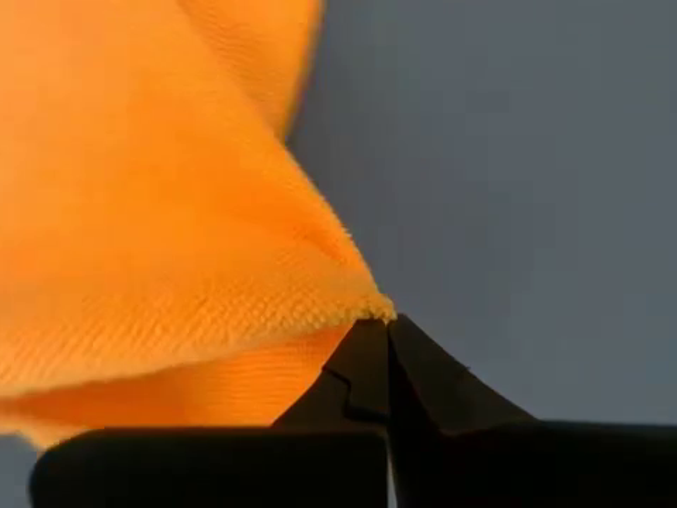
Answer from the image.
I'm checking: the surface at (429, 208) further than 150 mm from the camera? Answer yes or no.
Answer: yes
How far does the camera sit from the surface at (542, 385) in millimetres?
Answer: approximately 229 mm
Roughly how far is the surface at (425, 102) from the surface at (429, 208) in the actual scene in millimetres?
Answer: approximately 46 mm
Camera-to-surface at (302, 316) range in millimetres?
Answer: approximately 113 mm
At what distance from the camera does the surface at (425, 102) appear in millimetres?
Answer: approximately 196 mm
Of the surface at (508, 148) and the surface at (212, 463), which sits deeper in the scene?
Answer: the surface at (508, 148)
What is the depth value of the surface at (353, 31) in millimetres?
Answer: approximately 188 mm
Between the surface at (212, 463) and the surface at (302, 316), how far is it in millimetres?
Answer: approximately 79 mm
